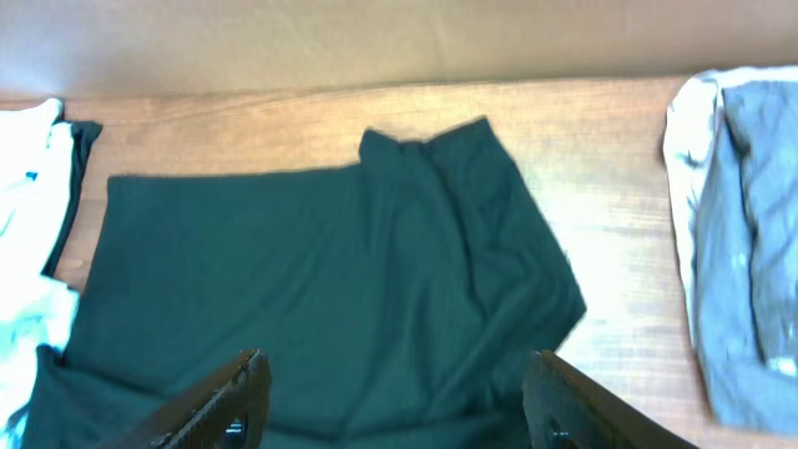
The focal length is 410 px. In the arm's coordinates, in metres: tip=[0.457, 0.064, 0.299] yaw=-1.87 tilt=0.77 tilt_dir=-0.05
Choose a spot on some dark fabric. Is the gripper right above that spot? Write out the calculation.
Dark fabric: pixel (378, 267)
Where the gripper would land: (470, 359)
Error right in the picture ~ -0.093 m
Error up in the picture ~ 0.092 m
Picture right, in the arm's axes = (cos(yaw), sin(yaw)) = (cos(-1.87), sin(-1.87)) = (-0.295, -0.956)
Picture up, in the arm's axes = (-sin(yaw), cos(yaw)) = (0.956, -0.295)
Move = error right * picture right + error up * picture up = -0.093 * (-0.295, -0.956) + 0.092 * (0.956, -0.295) = (0.115, 0.062) m
Target = tip + move = (0.457, 0.064) + (0.115, 0.062) = (0.572, 0.126) m
Distance to move = sqrt(0.115**2 + 0.062**2) = 0.131 m
Lined up (within 0.02 m)? 0.131 >= 0.02, so no
